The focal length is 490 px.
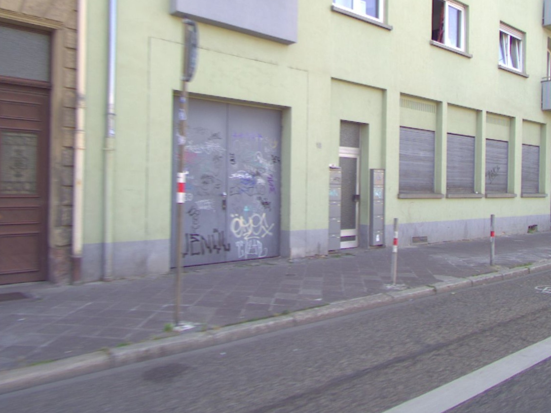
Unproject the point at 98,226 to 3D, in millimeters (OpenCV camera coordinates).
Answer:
(-2524, 275, 7097)

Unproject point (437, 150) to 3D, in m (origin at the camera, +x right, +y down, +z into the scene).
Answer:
(4.19, -1.40, 12.54)

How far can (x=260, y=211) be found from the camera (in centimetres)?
922

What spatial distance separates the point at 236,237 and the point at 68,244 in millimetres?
2965

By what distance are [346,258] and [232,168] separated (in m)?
2.74

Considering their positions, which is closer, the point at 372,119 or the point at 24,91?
the point at 24,91

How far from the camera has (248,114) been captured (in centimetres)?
893

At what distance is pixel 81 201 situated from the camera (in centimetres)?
681

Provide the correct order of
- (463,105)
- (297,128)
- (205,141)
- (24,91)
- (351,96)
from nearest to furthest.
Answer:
(24,91) → (205,141) → (297,128) → (351,96) → (463,105)

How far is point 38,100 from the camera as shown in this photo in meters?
6.80

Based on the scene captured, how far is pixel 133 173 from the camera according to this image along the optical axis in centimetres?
736

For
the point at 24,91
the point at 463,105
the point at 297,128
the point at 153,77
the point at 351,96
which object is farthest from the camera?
the point at 463,105

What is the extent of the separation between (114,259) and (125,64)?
2.76 m

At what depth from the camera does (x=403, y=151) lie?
38.5ft

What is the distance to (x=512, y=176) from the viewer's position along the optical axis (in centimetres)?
1507

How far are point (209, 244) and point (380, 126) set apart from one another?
4.89m

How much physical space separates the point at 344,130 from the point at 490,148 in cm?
608

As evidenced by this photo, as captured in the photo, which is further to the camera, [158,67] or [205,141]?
[205,141]

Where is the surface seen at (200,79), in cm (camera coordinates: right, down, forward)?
(-123, -201, 797)

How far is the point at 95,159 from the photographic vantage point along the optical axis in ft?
23.1

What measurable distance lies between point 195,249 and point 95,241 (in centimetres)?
181

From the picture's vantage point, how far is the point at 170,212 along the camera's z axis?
7.81m
